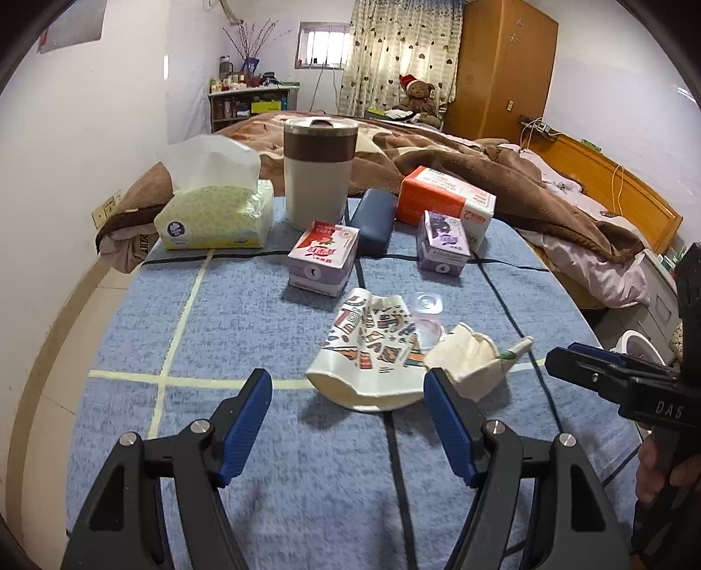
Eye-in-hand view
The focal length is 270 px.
Input: How much distance separates the camera from the point at (154, 365)?
Output: 17.1 centimetres.
Input: As seen in the photo, which lies farther from the camera: the point at (164, 376) or the point at (166, 498)?
Output: The point at (164, 376).
Input: Tell me: the point at (508, 256) or the point at (558, 201), which is nearer the camera?
Output: The point at (508, 256).
Input: What is the distance between the camera and the point at (484, 200)?
Output: 30.7 centimetres.
